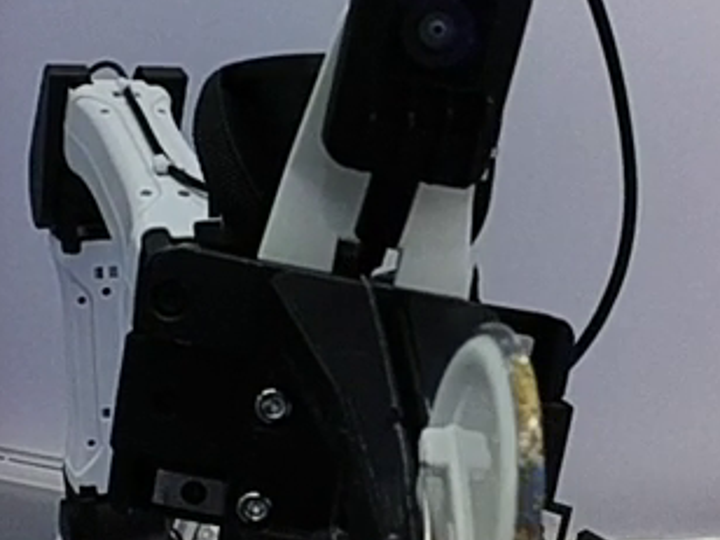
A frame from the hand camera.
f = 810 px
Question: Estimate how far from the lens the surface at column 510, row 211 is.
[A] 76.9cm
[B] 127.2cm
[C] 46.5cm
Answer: [A] 76.9cm

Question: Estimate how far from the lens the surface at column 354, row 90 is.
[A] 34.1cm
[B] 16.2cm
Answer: [B] 16.2cm

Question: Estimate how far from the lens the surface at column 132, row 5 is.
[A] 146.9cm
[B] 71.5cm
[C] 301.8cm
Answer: [B] 71.5cm

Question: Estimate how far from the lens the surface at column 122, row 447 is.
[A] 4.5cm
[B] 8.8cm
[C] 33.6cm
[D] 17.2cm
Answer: [D] 17.2cm

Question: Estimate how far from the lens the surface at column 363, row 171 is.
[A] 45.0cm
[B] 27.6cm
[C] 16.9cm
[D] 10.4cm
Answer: [C] 16.9cm

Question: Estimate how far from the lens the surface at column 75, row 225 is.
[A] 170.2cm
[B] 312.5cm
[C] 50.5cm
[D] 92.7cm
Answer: [C] 50.5cm

